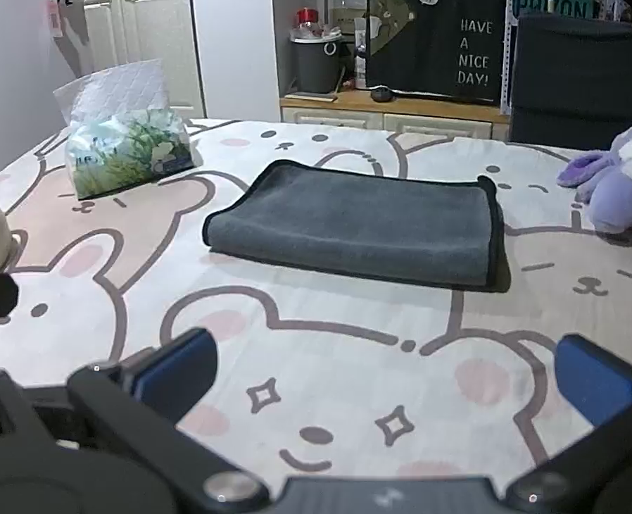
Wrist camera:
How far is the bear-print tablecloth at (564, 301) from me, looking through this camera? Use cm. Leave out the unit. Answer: 43.9
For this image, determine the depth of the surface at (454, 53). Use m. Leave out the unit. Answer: 2.073
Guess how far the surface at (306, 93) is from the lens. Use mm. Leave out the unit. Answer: 2394
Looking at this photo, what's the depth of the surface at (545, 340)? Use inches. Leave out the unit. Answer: 16.0
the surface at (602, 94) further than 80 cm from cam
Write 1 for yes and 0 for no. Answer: 1
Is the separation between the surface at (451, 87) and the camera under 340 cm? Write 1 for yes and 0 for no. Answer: 1
